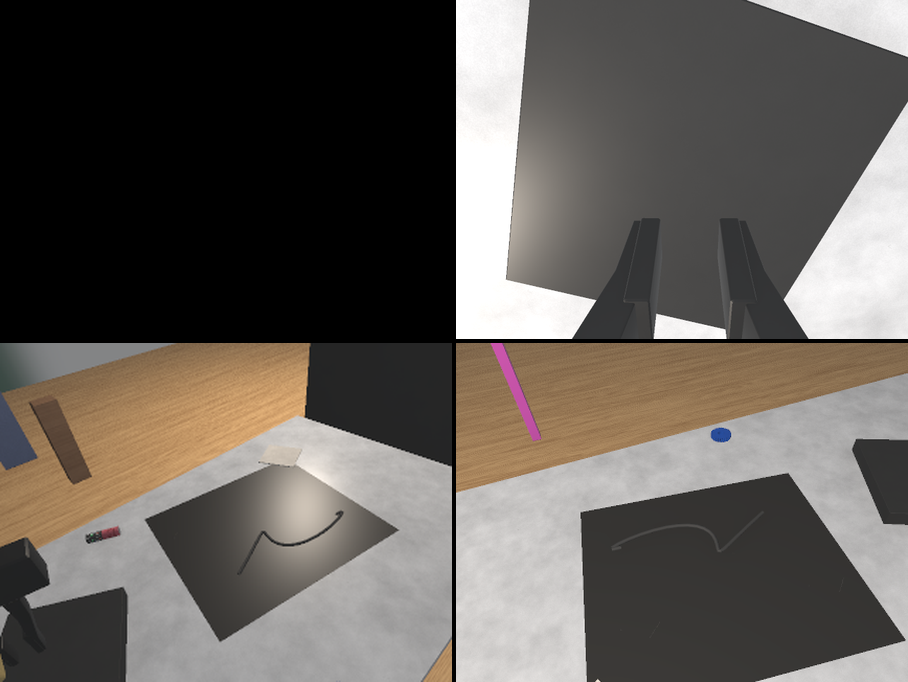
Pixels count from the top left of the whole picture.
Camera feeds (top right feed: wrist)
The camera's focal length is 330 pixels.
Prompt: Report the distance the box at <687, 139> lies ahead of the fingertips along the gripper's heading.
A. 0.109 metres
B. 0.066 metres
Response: B. 0.066 metres

